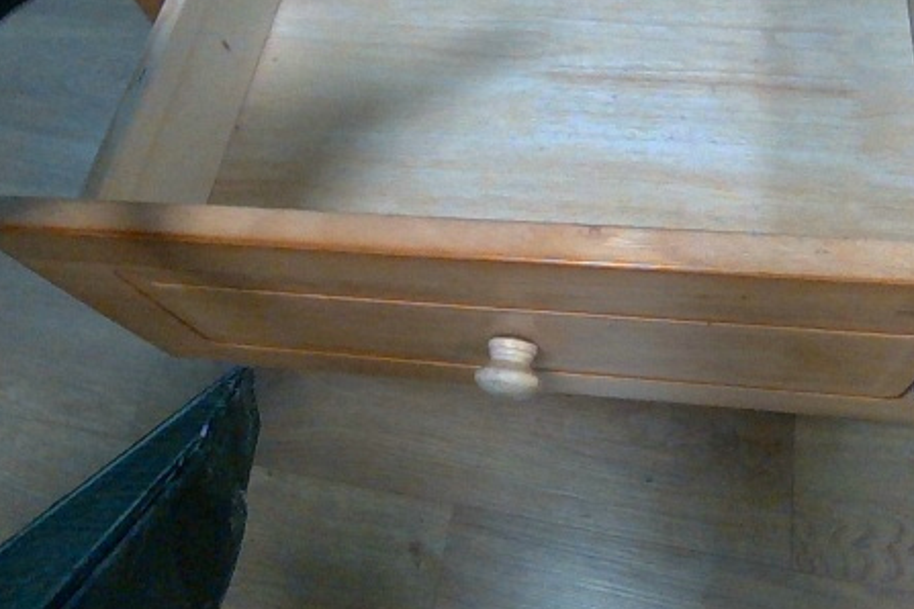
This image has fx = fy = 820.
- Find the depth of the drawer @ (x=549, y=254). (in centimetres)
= 23.8
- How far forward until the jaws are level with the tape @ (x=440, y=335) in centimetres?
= No tape visible
